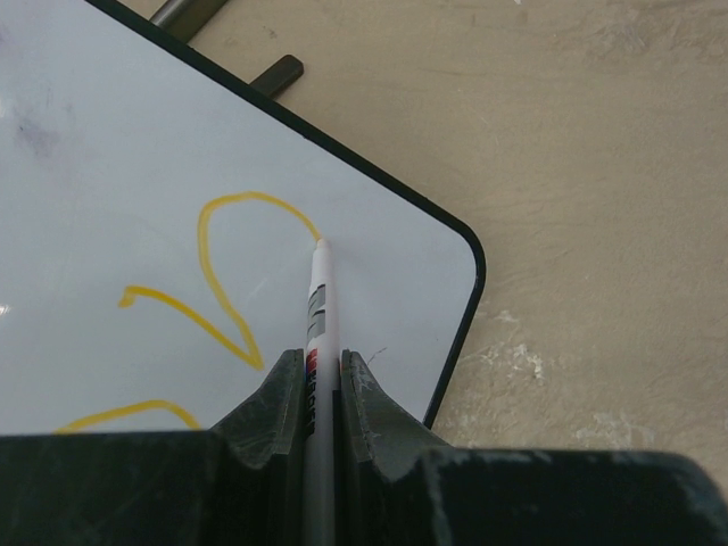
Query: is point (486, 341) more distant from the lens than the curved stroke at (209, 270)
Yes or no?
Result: yes
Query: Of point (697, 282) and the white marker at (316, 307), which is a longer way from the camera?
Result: point (697, 282)
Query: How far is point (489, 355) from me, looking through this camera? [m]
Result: around 0.254 m
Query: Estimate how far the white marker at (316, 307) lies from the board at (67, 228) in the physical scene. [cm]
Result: around 7.7 cm
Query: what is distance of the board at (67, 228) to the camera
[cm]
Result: around 13.7 cm
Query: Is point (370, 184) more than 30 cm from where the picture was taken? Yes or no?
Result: no
